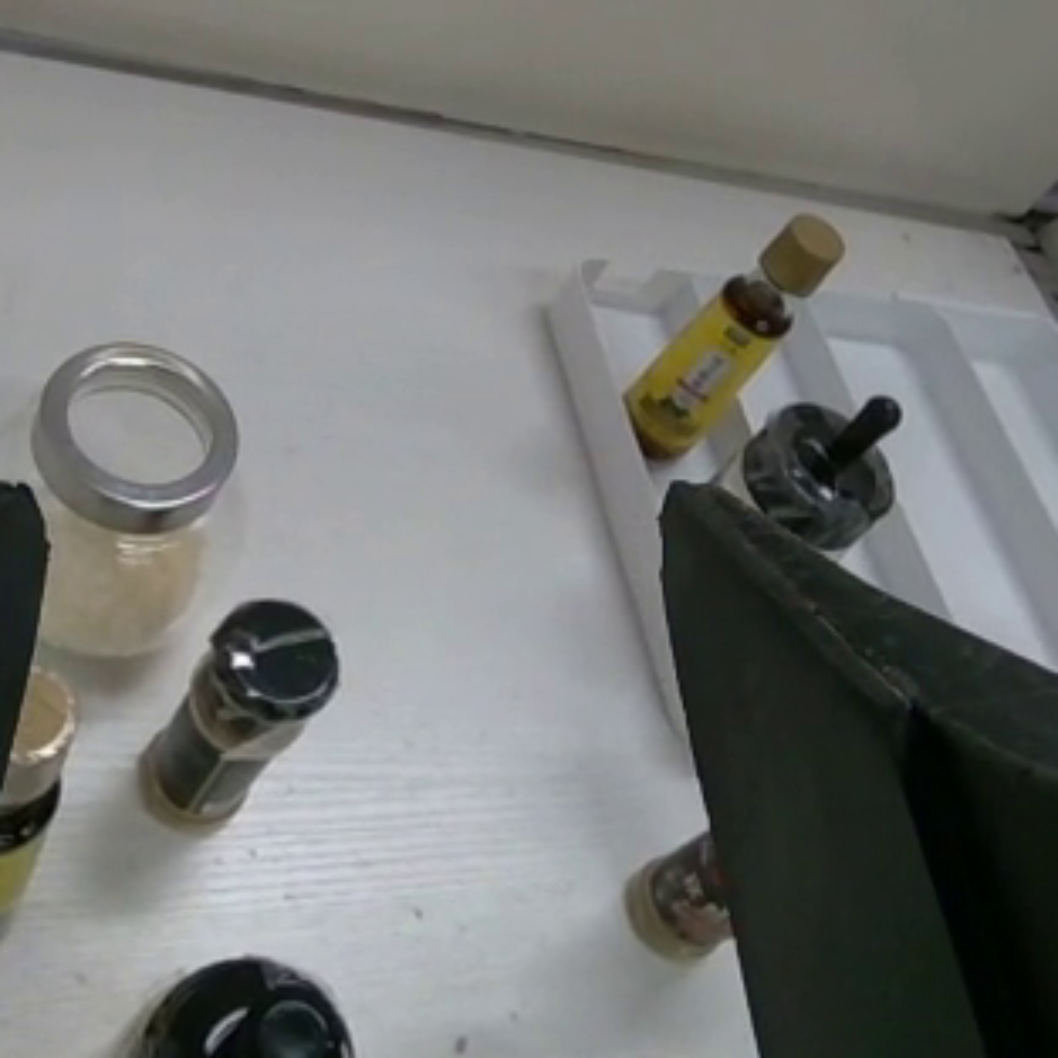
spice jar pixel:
231,711
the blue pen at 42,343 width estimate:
no blue pen in this image
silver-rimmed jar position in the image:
130,498
